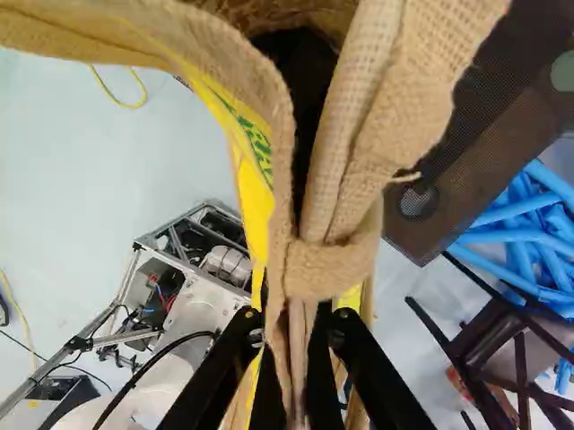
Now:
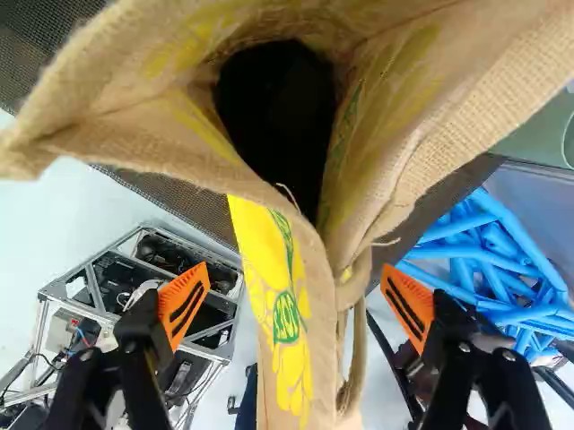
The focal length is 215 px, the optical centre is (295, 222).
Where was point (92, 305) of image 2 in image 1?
[178, 257]
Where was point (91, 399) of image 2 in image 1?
on the gripper
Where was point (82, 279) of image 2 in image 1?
[166, 237]
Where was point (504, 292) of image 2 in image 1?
[567, 281]
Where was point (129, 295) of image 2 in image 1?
[200, 259]
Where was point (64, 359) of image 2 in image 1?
[136, 319]
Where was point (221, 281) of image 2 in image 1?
hidden
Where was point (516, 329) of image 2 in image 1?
out of view
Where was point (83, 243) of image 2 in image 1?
[149, 221]
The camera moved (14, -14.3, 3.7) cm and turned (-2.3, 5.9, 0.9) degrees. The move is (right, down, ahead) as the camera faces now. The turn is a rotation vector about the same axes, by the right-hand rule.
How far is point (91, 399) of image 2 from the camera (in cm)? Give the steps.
In image 1: it moves with the camera, so can't triangulate
Estimated depth ~ 8.7 cm
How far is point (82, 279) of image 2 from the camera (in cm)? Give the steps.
In image 1: (166, 237)
Lens distortion: too large to triangulate
Estimated depth ~ 62.8 cm
